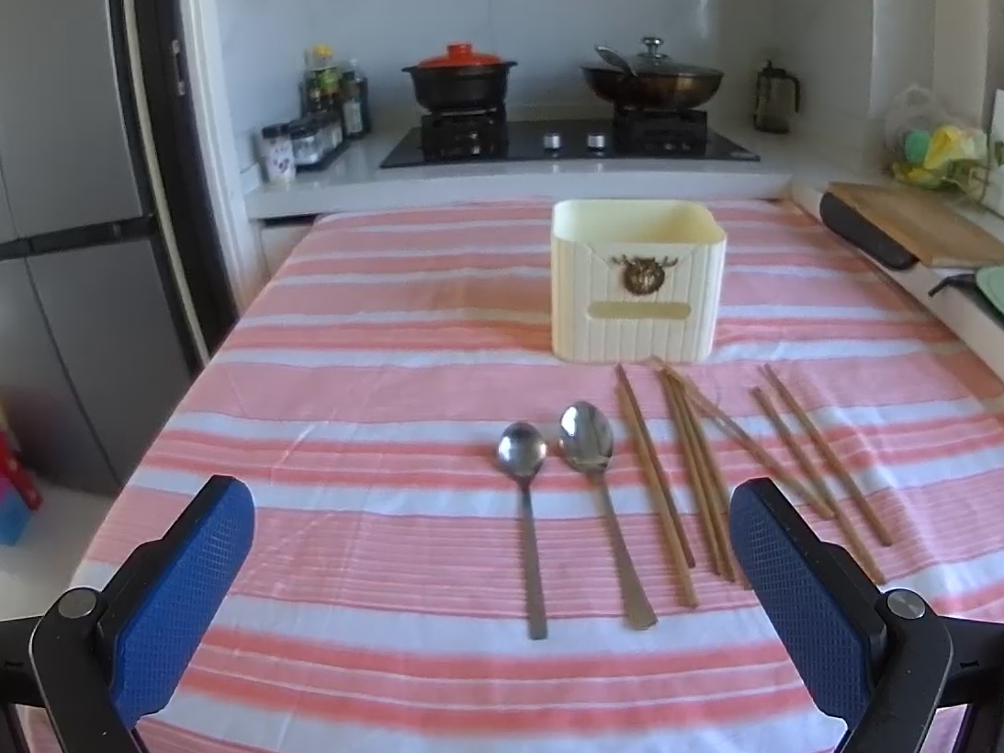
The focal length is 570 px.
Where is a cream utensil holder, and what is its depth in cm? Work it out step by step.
Pixel: (633, 269)
Edges: (552, 280), (721, 281)
Size in the image = √((721 − 552)² + (281 − 280)²) = 169 px
Physical size ≈ 15.6 cm
Distance = focal length × physical size ÷ size in the image = 570 × 15.6 ÷ 169 = 52.6 cm
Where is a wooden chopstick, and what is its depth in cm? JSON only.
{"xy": [884, 535], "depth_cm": 31.3}
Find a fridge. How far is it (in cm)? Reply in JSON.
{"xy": [57, 294], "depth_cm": 100.9}
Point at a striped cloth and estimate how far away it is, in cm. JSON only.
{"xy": [367, 671], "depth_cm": 27.1}
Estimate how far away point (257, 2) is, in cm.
96.8
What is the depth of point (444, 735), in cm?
23.5
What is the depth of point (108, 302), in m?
1.01
